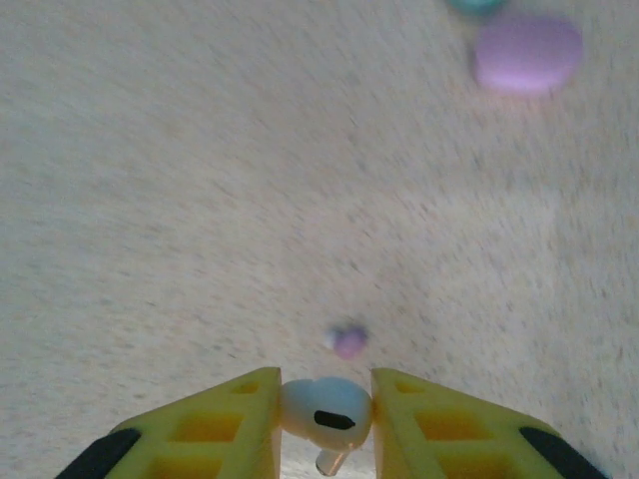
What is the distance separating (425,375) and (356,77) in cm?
20.4

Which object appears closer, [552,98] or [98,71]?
[552,98]

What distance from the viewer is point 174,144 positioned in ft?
0.965

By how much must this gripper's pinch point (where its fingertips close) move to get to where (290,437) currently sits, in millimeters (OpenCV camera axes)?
(-22, 93, 162)

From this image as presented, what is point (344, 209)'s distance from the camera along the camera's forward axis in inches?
10.35

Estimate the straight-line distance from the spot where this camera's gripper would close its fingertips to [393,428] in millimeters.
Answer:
31

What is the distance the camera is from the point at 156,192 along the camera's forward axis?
293 millimetres

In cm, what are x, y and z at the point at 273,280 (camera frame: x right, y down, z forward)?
(-3.3, 2.6, 26.8)

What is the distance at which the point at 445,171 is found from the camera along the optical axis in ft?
0.827

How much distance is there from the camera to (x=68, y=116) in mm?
317

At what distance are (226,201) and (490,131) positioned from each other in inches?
7.26

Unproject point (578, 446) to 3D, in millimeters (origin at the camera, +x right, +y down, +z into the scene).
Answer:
(148, 117, 222)

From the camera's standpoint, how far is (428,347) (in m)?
0.244

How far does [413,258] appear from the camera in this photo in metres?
0.251

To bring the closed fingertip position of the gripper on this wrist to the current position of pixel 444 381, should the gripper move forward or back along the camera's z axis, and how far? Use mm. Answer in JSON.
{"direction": "forward", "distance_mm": 147}

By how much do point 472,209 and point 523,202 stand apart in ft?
0.100

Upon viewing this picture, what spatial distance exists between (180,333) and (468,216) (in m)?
0.213

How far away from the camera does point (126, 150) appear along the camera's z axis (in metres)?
0.302

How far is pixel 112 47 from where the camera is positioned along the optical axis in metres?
0.315

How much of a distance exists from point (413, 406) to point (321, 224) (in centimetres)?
20.0

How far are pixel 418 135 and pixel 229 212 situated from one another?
141 millimetres

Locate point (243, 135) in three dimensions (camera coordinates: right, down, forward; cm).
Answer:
(-5.6, -7.9, 28.3)

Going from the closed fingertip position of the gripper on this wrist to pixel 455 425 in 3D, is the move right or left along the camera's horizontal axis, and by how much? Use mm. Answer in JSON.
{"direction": "right", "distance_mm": 23}

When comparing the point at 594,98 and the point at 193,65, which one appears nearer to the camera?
the point at 594,98

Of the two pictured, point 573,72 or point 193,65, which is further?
point 193,65
